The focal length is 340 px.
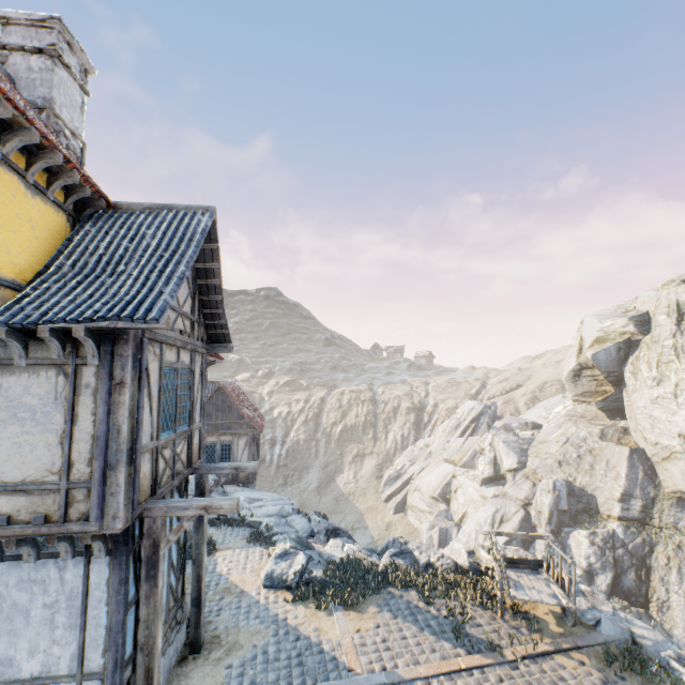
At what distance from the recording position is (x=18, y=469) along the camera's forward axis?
16.3ft

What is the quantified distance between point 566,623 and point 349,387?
58044 millimetres

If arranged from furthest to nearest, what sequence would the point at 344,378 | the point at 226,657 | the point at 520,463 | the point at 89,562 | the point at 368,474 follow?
the point at 344,378 → the point at 368,474 → the point at 520,463 → the point at 226,657 → the point at 89,562

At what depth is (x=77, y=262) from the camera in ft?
20.1

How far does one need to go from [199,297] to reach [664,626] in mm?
28455

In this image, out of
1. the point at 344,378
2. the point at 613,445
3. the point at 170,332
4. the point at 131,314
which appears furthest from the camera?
the point at 344,378

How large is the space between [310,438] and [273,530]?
3802cm

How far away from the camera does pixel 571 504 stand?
82.0 feet

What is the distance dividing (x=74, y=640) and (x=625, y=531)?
2875 cm

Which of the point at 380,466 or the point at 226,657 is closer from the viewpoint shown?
the point at 226,657

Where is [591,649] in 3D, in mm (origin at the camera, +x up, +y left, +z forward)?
(-6974, -5659, 7789)

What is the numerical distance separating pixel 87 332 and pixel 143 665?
5259mm

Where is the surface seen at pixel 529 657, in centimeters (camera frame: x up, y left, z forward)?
(-695, -412, 755)

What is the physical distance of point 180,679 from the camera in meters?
7.12

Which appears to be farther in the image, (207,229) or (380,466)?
(380,466)

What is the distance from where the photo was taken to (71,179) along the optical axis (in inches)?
239

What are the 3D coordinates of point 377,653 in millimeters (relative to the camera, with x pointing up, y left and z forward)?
(-7018, -785, 7730)

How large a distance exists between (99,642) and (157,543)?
64.3 inches

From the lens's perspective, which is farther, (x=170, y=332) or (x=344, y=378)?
(x=344, y=378)

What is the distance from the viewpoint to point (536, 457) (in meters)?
30.1

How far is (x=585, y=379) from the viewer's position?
102ft

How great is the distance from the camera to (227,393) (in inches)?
806

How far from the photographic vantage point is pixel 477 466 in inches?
1303
